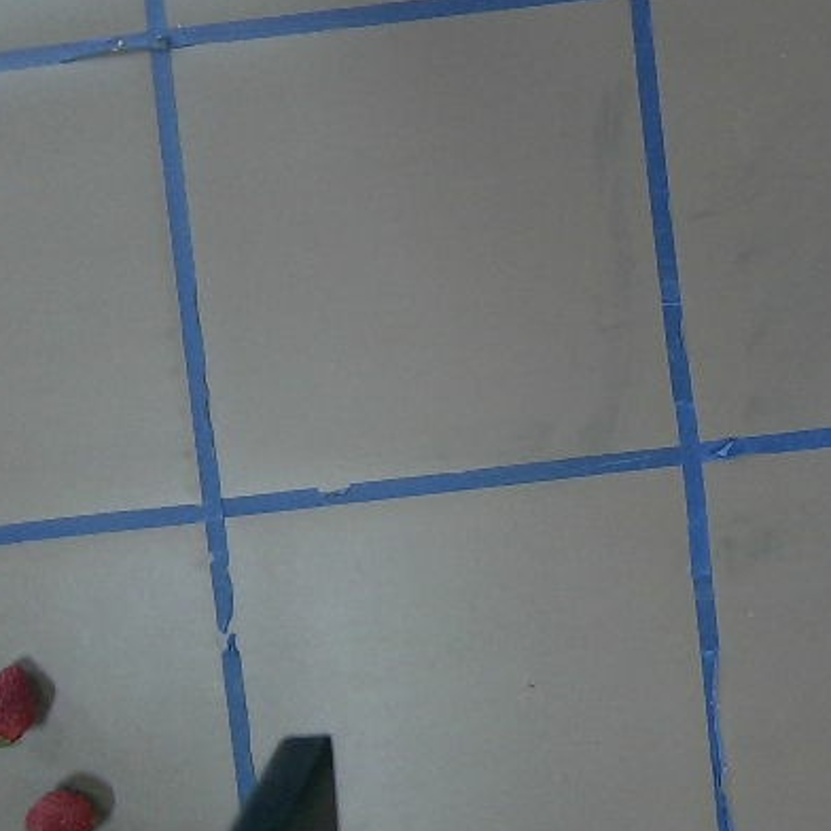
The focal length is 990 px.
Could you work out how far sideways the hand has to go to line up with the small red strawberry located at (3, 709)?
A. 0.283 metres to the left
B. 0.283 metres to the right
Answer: A
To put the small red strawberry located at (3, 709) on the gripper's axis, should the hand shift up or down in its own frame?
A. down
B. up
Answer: A
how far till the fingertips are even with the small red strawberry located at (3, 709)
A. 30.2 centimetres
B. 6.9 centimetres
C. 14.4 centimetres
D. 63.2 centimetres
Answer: A
